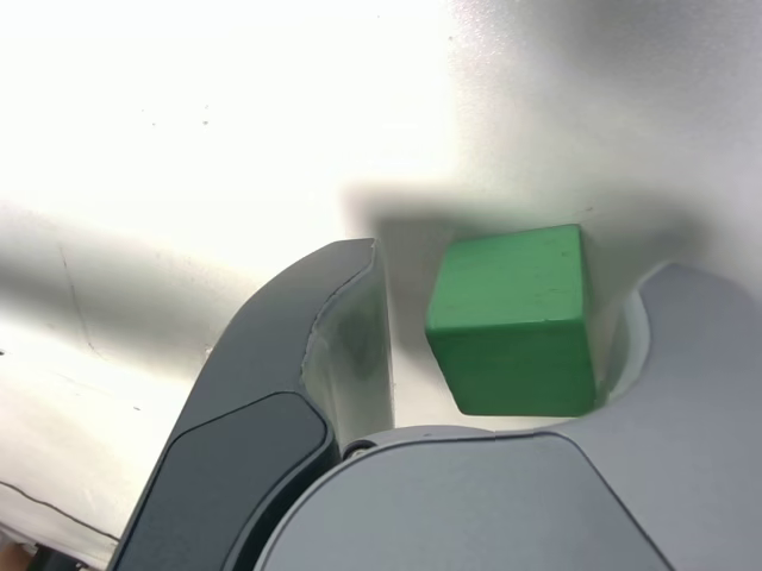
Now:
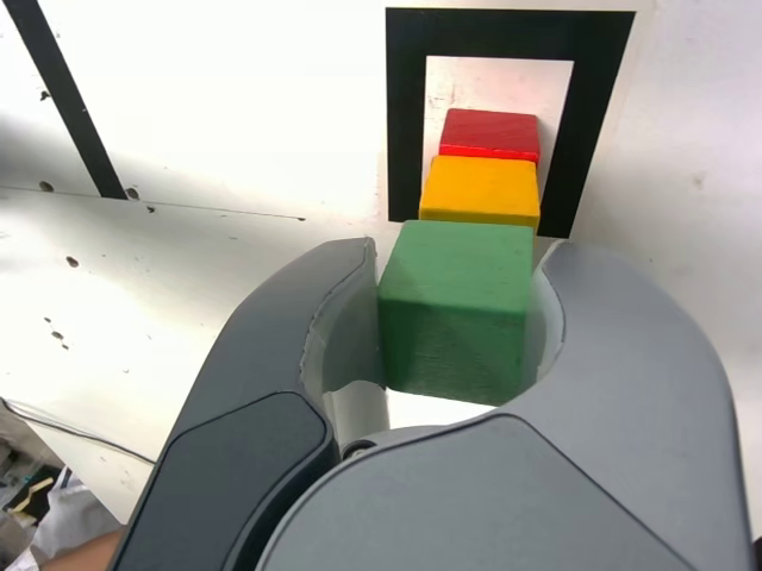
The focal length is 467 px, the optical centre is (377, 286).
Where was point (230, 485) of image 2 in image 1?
on the gripper
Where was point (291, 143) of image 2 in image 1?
[132, 375]
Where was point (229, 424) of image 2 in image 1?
on the gripper
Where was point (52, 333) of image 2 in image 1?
out of view
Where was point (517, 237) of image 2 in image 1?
moved
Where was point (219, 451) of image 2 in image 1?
on the gripper
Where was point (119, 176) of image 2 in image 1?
out of view
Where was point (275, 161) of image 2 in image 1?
[118, 377]
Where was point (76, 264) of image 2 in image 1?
out of view
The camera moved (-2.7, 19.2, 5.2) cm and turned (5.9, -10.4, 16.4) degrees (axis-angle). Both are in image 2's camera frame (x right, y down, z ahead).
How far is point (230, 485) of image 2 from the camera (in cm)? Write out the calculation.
Match in image 1: it moves with the camera, so can't triangulate
Estimated depth ≈ 6.3 cm
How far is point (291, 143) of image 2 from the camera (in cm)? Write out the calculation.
Match in image 1: (132, 375)
Lens distortion: small
With the camera's turn undone = (132, 375) rotated by (-5.9, 10.4, -16.4) degrees = (264, 470)
Shift in y = 470 - 143 = 327 px
Pixels from centre = 470 - 286 = 184 px
Depth = (focal length × move down - pixels from centre × move ahead) / shift = (467 × 19.2 - 184 × 5.2) / 327 = (8966.4 - 956.8) / 327 = 8009.6 / 327 = 24.5 cm
